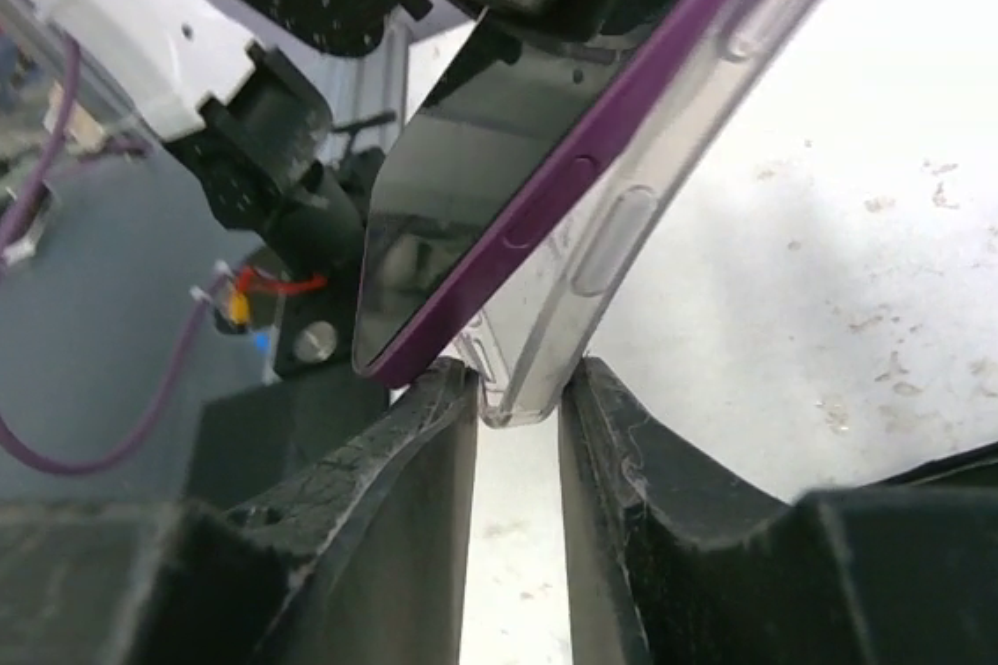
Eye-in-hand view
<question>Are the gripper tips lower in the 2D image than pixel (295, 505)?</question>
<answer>no</answer>
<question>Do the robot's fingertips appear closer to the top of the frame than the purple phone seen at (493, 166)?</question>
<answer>no</answer>
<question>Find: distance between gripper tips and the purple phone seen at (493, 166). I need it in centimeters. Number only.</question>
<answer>4.9</answer>
